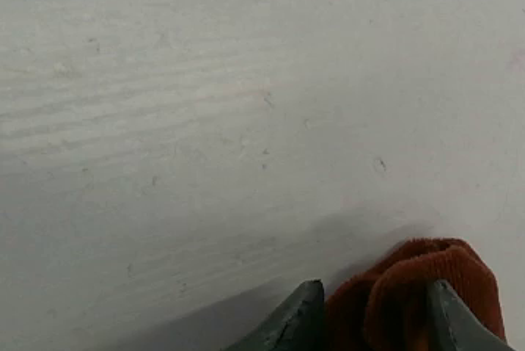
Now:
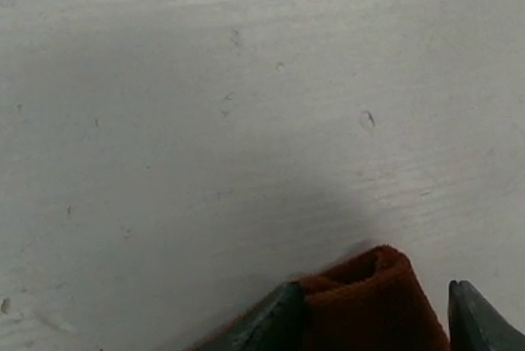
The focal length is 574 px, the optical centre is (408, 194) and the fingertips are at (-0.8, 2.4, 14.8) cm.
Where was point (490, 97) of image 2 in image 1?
[471, 140]
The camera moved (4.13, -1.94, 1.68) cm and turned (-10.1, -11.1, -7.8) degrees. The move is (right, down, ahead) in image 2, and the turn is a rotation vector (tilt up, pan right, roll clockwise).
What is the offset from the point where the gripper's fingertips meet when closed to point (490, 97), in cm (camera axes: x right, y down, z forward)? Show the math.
In image 1: (471, 140)
Lens distortion: small
Corrected for the turn = (471, 140) rotated by (10.1, 11.1, 7.8) degrees = (606, 48)
Shift in x = 606 − 490 = 116 px
Pixels from centre = 606 − 408 = 198 px
Depth = (focal length × move right − pixels from centre × move ahead) ÷ shift = (574 × 4.13 − 198 × 1.68) ÷ 116 = (2370.62 − 332.64) ÷ 116 = 2037.98 ÷ 116 = 17.6 cm
Right of the camera = (x − centre x) × depth ÷ focal length = (490 − 408) × 17.6 ÷ 574 = 2.5 cm
Down from the camera = (y − centre y) × depth ÷ focal length = (97 − 194) × 17.6 ÷ 574 = -3.0 cm
Offset = (right, down, depth) − fingertips = (2.5, -3.0, 17.6) − (-0.8, 2.4, 14.8) = (3.3, -5.4, 2.8) cm
Is that point where the fingertips would close? no
